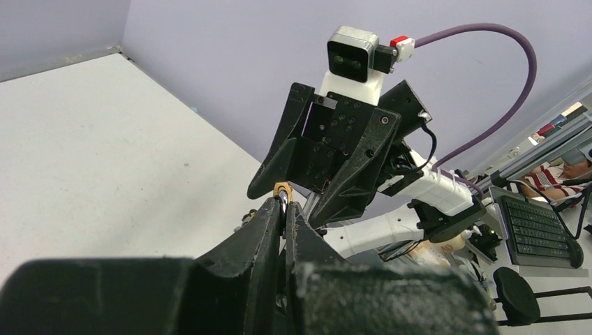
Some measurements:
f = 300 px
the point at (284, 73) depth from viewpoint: 79.3 cm
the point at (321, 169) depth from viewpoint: 29.9 cm
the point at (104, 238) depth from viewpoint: 54.7 cm
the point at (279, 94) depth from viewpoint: 82.5 cm
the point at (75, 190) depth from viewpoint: 57.0 cm
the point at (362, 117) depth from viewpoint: 27.7 cm
